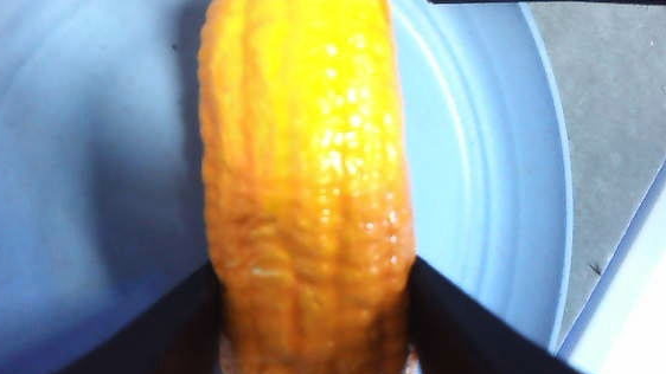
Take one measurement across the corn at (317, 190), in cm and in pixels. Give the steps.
Physical size ≈ 4.2 cm
Opposite edges: (205, 199), (408, 183)
Size in pixels = √((408 - 205)² + (199 - 183)²) = 204 px
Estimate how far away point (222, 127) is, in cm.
10.6
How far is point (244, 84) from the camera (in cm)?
10.3
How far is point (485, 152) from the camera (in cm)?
19.1
